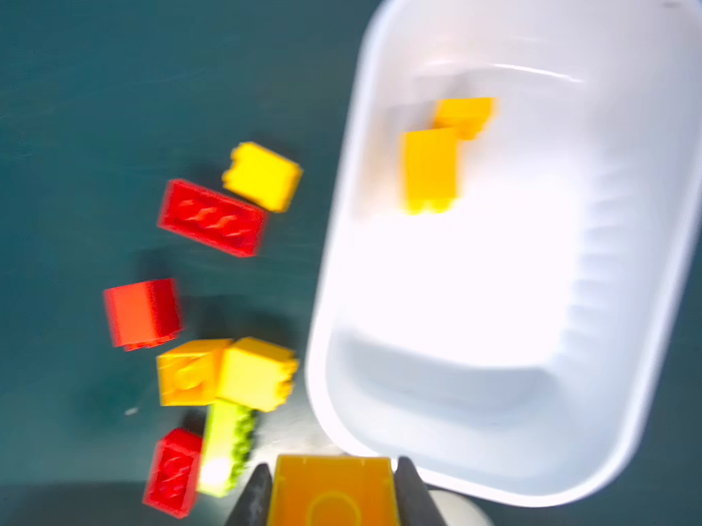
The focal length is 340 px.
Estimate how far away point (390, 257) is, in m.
0.237
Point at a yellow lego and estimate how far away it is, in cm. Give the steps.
Pixel: (261, 176)
Opposite edges: (233, 162), (293, 192)
Span in the image = sqrt((293 - 233)^2 + (192 - 162)^2) = 67 px
Actual span ≈ 4.5 cm
Distance from the camera = focal length * actual span / span in the image = 340 * 4.5 / 67 = 22.8 cm
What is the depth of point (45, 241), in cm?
27.5
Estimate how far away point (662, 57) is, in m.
0.163
